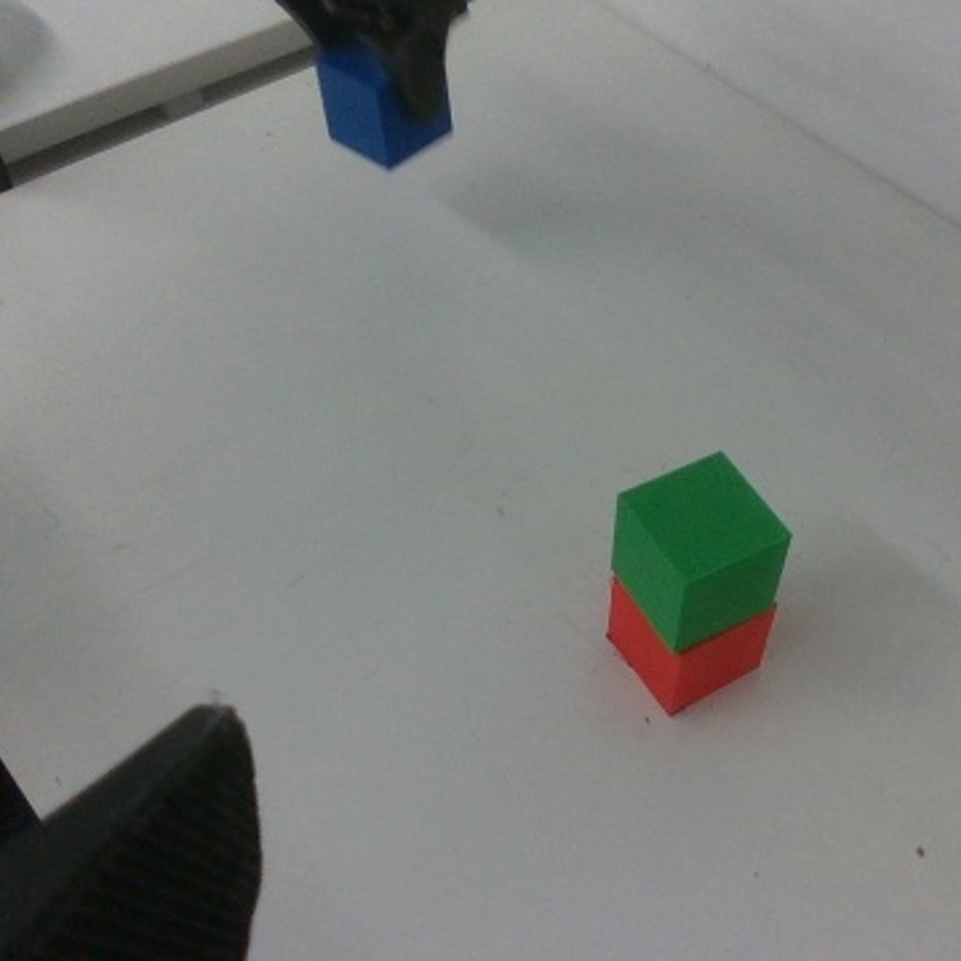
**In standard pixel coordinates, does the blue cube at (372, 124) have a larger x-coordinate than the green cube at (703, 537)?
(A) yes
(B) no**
(B) no

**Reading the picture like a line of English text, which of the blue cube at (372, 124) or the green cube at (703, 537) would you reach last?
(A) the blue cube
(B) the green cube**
(B) the green cube

